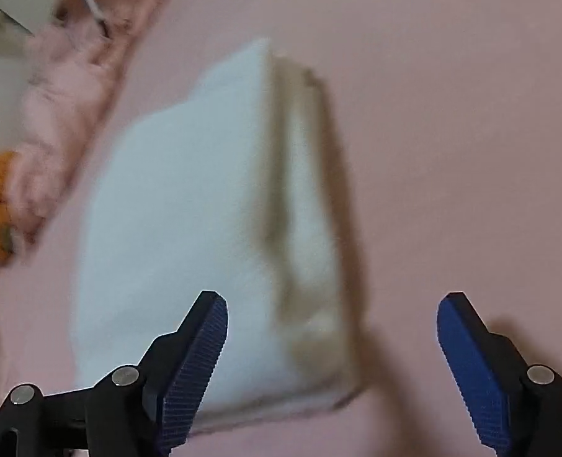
Checking: how far is the folded garment near 208,232 from my camera right now? Round it. Tell me briefly. Answer: Estimated at 21 cm.
How far would I have to move to get from the point at 550,20 to the folded garment near 208,232 in a straight line? Round it. Tell me briefly. Answer: Approximately 24 cm.
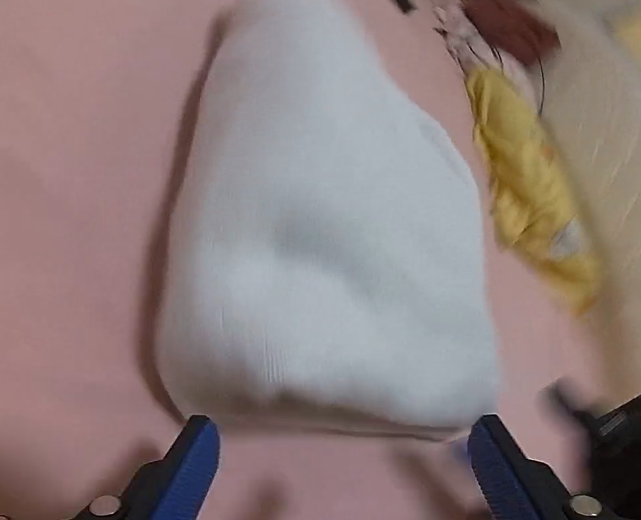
Checking: how far is the yellow cloth near 532,191 from my camera right now? Round it. Tell me briefly. Answer: Estimated at 65 cm.
How far would I have to move to get from the white folded garment near 330,231 to the point at 386,311 in a straight line? Round it. Tell me briefly. Answer: Approximately 4 cm.
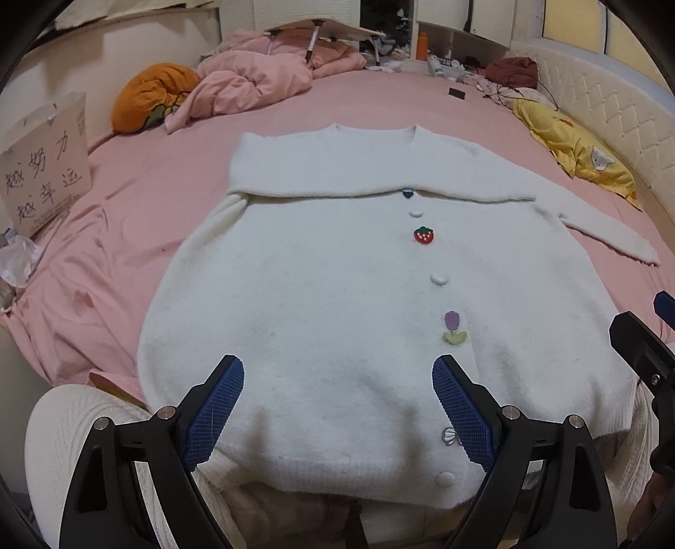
Checking: how far is the pink bed near 126,253 from my camera right now? Round it. Tell me briefly. Answer: Estimated at 22 cm.
How far would I have to move to get from the pink bed near 126,253 to the white cardigan near 338,295 in a straight line? Round it. Tell me briefly. Answer: Approximately 24 cm.
